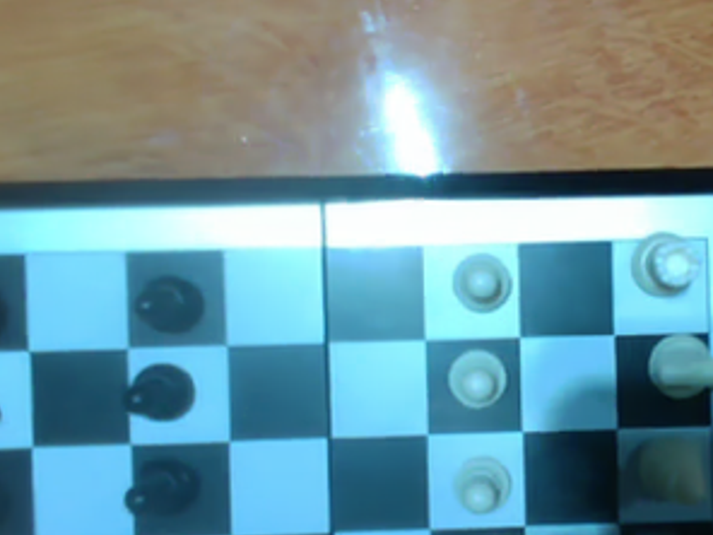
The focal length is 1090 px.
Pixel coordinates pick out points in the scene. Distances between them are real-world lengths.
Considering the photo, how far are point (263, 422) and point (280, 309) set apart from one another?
0.088 feet

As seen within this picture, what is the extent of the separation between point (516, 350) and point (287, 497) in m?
0.064

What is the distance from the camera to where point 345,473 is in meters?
0.257

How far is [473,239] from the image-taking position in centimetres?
25.5

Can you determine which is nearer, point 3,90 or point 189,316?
point 189,316

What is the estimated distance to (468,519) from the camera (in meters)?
0.254

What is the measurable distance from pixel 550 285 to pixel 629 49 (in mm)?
64

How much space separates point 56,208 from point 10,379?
4.1 centimetres

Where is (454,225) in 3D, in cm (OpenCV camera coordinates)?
(2.3, -1.0, 25.6)

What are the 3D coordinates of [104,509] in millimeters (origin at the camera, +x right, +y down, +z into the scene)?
(-58, 57, 264)

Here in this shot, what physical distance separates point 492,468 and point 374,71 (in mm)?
102

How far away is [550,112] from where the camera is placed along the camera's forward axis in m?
0.268

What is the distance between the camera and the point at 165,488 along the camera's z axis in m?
0.259

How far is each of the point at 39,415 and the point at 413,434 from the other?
0.086 metres

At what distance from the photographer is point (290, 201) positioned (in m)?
0.261

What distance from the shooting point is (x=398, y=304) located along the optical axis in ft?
0.842

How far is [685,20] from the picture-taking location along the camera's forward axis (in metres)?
0.265

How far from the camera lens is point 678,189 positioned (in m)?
0.251

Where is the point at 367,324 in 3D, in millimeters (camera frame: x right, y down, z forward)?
(3, 13, 257)

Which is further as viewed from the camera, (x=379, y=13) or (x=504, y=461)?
(x=379, y=13)
